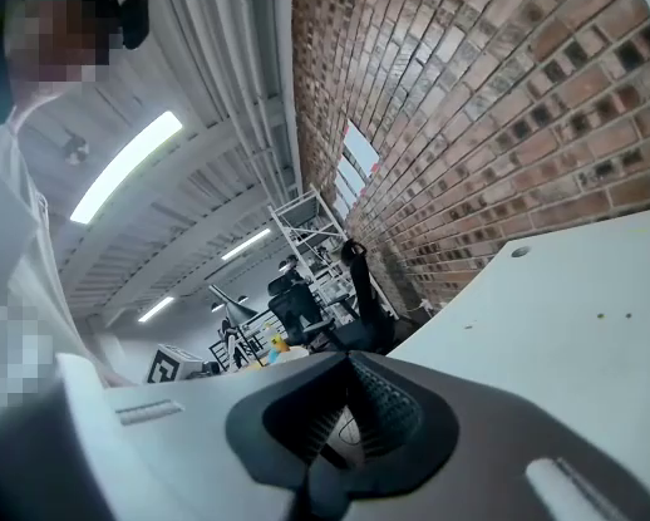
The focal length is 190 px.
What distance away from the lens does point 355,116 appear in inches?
33.50

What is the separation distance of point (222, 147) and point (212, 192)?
50.90 inches

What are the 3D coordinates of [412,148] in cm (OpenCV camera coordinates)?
(35.2, -46.7, 66.4)

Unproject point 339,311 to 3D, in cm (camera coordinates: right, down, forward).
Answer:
(16.2, 60.1, 215.2)

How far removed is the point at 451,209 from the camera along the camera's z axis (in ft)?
2.148

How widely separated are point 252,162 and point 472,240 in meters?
2.467

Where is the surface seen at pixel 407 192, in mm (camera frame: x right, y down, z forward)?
(407, -343, 860)

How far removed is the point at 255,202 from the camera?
3.502 m

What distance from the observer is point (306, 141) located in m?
1.698

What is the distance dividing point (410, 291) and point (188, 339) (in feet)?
15.684

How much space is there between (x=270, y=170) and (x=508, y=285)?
2938mm

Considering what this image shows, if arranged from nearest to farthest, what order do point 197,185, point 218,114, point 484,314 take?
1. point 484,314
2. point 218,114
3. point 197,185

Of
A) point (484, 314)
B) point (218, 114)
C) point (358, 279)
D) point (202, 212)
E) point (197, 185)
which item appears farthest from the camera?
point (202, 212)

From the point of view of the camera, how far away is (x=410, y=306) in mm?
1650

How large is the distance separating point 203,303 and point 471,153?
5252 mm

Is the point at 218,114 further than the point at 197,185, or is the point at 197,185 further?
the point at 197,185

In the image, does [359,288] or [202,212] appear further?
[202,212]

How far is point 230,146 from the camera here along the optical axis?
1860mm

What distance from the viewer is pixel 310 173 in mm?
2228

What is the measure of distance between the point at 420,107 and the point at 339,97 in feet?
1.894

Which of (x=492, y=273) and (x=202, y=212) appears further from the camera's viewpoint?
(x=202, y=212)

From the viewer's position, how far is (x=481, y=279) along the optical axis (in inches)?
16.42

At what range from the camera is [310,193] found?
7.653ft
